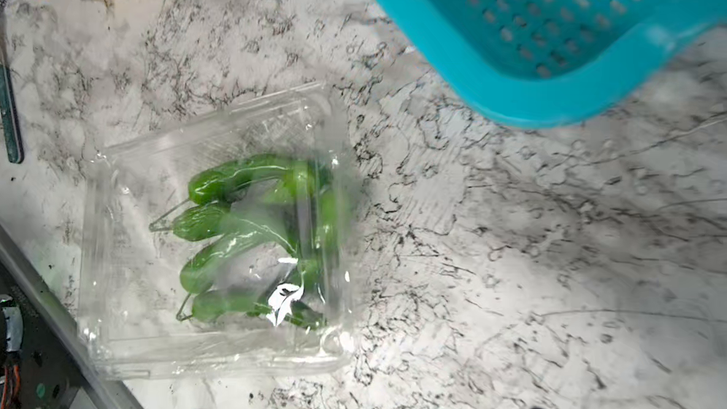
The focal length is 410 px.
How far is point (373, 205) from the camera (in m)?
0.255
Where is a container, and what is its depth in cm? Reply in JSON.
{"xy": [140, 327], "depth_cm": 31.0}
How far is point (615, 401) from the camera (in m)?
0.192
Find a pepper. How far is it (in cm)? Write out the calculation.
Location: (222, 181)
Edges: (189, 196), (292, 158)
Size in pixels = sqrt((292 - 189)**2 + (196 - 158)**2) = 110 px
Actual size ~ 7.1 cm
Depth = focal length * actual size / size in pixels = 410 * 7.1 / 110 = 26.5 cm
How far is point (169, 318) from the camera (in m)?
0.301
